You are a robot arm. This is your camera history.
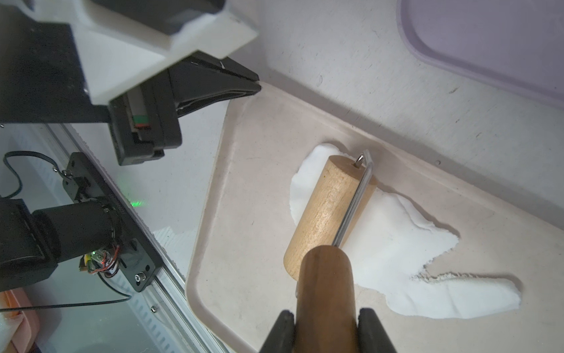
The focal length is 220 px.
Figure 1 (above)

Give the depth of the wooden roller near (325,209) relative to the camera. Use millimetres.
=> Approx. 155 mm.
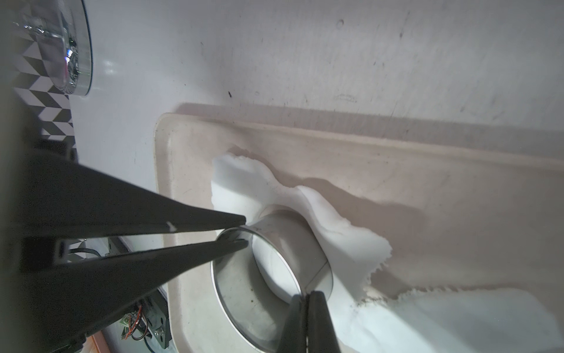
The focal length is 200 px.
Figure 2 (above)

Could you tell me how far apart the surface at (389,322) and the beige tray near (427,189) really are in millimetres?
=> Approx. 53 mm.
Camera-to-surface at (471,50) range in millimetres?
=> Approx. 72 mm.
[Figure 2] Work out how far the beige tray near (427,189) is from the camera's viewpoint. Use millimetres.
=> Approx. 87 mm.
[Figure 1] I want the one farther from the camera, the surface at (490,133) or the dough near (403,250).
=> The dough near (403,250).
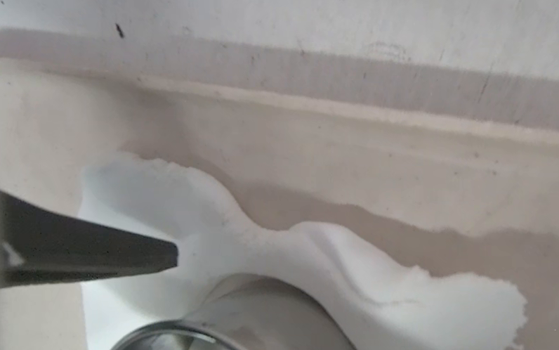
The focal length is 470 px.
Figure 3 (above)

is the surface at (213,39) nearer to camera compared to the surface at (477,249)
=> No.
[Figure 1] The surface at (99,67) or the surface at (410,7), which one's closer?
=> The surface at (99,67).
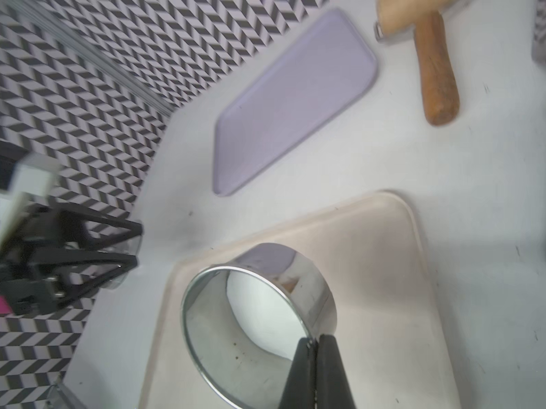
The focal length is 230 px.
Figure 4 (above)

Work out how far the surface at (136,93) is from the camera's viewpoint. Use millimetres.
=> Approx. 721 mm.
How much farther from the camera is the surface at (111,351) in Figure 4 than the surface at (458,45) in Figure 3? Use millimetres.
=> 322 mm.
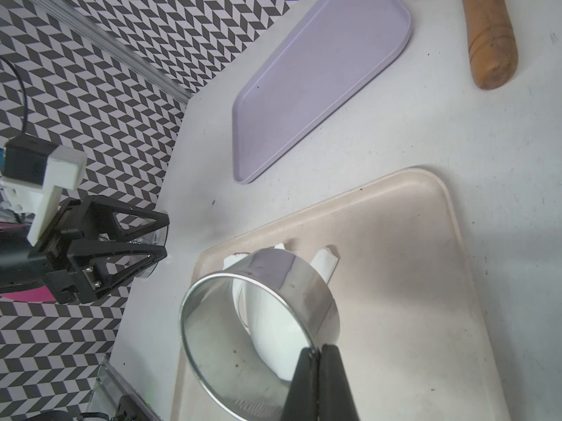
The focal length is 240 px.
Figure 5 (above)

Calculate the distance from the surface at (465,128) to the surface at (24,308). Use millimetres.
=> Approx. 791 mm.
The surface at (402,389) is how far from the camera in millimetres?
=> Approx. 153 mm.
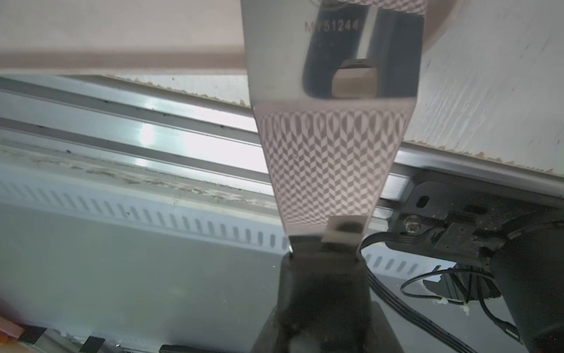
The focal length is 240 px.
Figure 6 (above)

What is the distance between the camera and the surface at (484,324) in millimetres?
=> Approx. 114 mm.
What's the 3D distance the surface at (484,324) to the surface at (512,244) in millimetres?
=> Approx. 42 mm.
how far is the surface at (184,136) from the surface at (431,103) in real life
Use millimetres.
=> Approx. 149 mm.
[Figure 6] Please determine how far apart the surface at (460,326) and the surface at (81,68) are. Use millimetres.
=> Approx. 235 mm.
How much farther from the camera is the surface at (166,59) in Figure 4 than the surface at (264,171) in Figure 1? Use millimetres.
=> 409 mm.
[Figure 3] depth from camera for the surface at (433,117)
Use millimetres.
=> Approx. 101 mm.
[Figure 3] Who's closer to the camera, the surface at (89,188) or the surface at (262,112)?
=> The surface at (262,112).
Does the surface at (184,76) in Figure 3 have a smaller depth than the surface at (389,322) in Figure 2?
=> No.
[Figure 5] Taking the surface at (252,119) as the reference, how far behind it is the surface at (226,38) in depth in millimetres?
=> Approx. 175 mm.
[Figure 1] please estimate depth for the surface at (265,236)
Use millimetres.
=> Approx. 228 mm.
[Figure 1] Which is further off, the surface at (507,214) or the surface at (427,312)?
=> The surface at (427,312).
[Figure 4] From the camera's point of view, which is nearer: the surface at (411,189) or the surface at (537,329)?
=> The surface at (537,329).
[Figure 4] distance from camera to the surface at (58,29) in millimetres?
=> Approx. 607 mm.
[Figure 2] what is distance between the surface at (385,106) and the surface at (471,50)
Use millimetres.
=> Approx. 31 mm.
